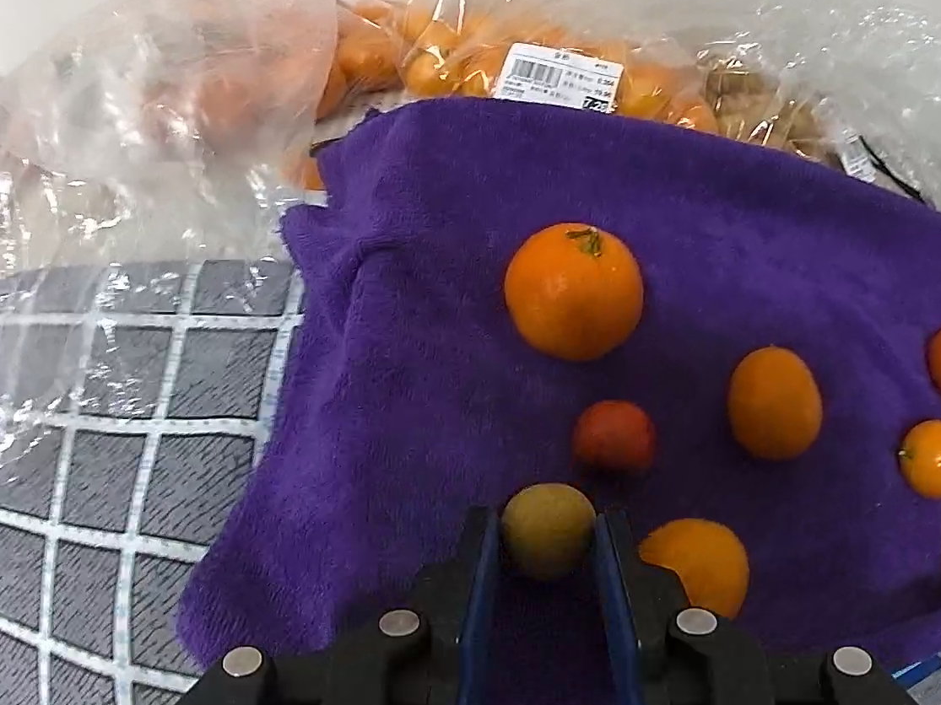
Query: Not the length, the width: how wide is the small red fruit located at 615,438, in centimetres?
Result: About 2.3 centimetres
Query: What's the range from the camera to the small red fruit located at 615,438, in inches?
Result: About 5.5 inches
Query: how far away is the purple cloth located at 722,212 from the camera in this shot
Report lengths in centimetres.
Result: About 21.4 centimetres
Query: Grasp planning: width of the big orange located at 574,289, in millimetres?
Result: About 42 millimetres
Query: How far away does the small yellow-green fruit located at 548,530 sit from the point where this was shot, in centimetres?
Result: About 11.7 centimetres
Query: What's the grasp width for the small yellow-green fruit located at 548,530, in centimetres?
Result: About 2.3 centimetres
